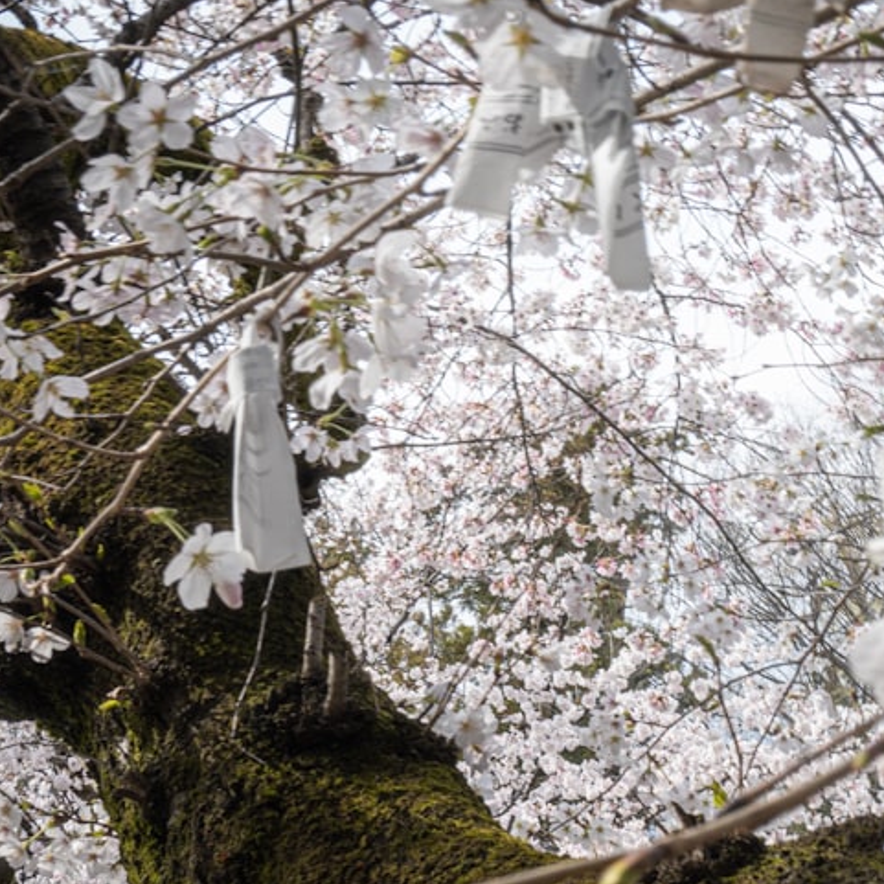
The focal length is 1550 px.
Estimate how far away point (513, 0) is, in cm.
44.9
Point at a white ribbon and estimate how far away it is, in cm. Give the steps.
Pixel: (550, 116)
Edges: (500, 28), (642, 289)
Size in pixels = sqrt((642 - 500)**2 + (289 - 28)**2) = 297 px
Real size ~ 8.1 cm
Depth = focal length * real size / size in pixels = 1550 * 8.1 / 297 = 42.3 cm
